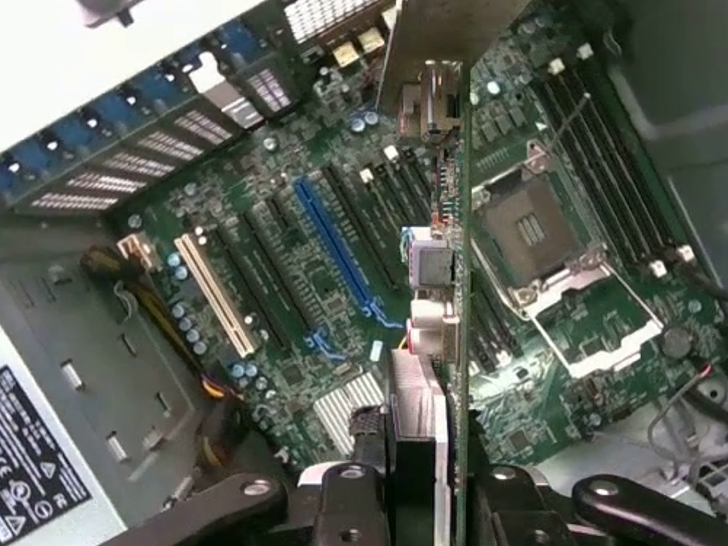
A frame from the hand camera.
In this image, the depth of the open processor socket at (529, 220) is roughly 0.37 m.
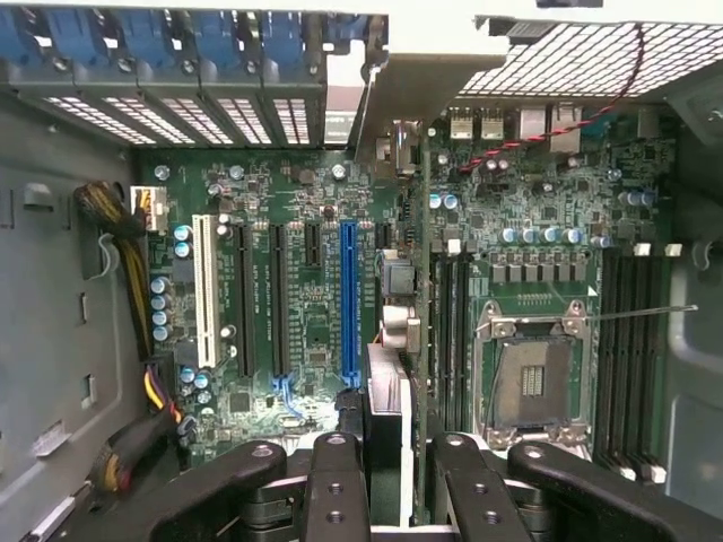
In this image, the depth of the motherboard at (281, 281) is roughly 0.26 m.
